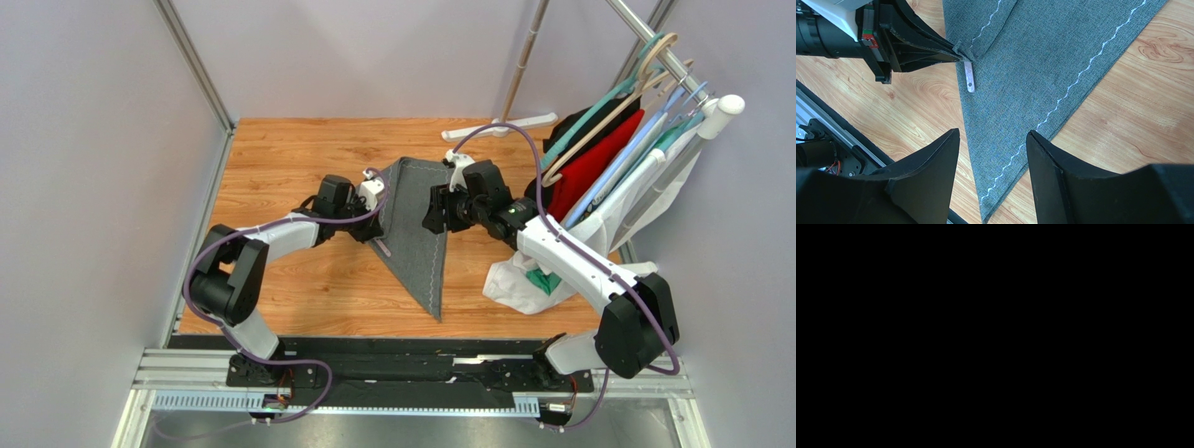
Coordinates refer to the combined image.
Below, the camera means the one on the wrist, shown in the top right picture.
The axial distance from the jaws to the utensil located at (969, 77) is 0.16 m.
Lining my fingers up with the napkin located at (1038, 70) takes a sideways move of 0.07 m to the right.
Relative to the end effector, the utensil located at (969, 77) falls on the left.
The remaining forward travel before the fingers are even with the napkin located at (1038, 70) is 0.14 m.
